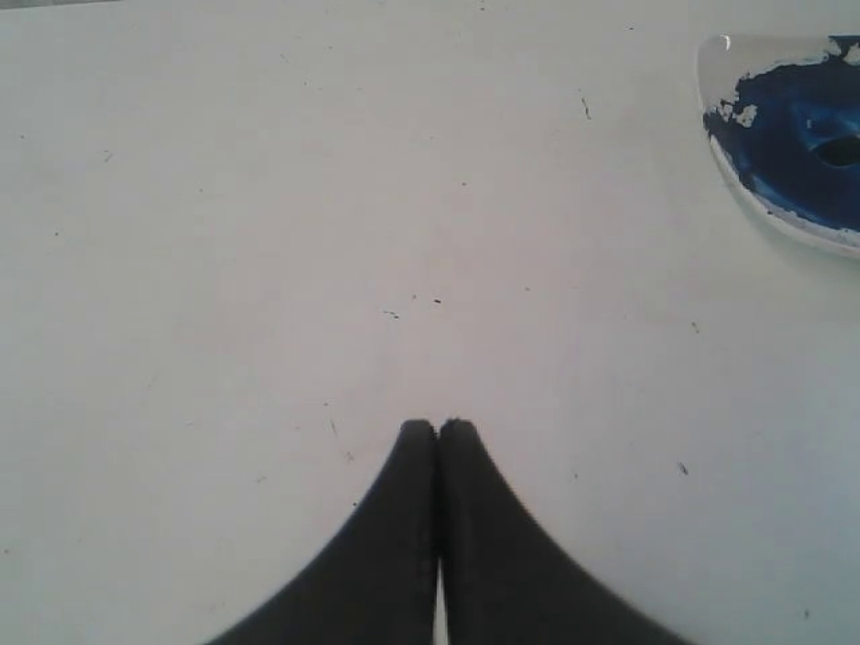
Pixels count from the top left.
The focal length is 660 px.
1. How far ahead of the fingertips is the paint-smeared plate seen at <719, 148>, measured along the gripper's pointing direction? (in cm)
26.7cm
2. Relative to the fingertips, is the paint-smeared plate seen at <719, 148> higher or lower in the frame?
higher
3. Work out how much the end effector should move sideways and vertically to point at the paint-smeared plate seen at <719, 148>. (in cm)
right by 15.7cm, up by 1.8cm
